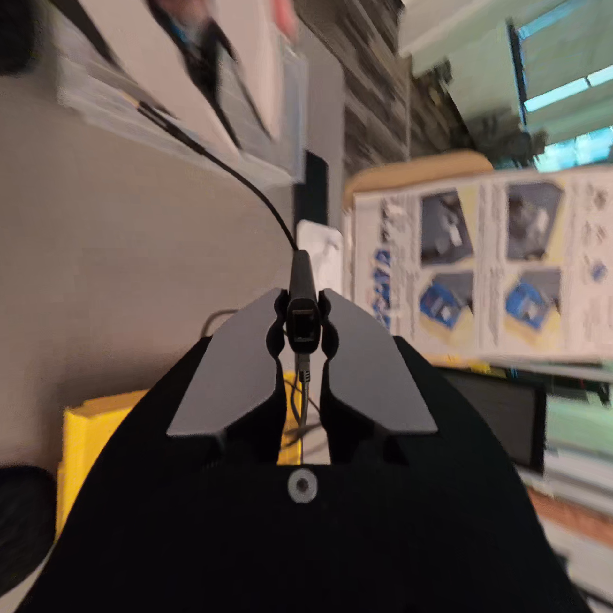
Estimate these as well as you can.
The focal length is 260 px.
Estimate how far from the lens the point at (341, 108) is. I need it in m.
0.673

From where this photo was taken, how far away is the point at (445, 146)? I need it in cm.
373.9

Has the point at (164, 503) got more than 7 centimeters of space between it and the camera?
nope

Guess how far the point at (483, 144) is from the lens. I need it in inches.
140.2

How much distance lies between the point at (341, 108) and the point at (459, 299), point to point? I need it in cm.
59.2

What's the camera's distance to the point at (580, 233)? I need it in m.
0.378

